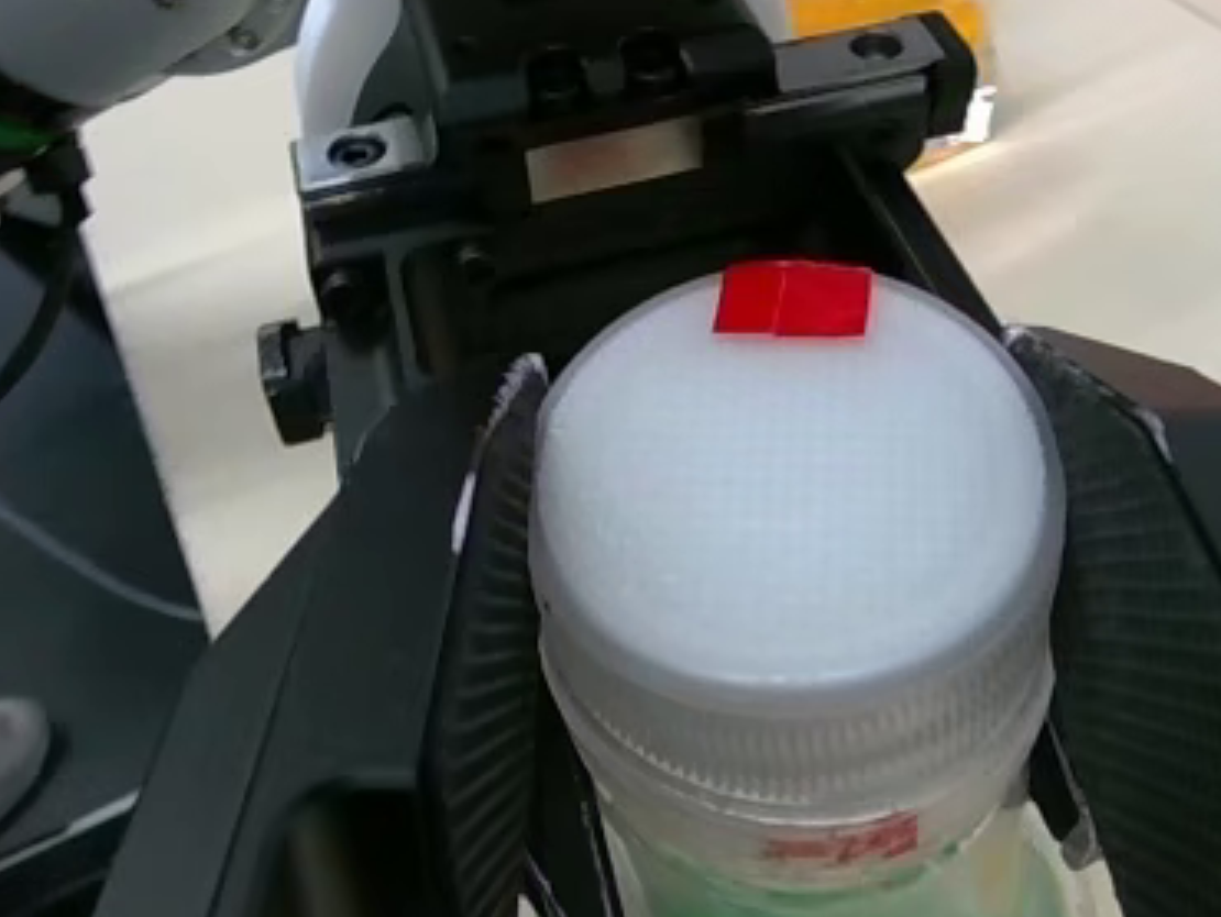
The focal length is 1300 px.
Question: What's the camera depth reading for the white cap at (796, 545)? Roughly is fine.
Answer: I'd say 0.08 meters.

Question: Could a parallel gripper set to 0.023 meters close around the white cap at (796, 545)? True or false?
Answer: false

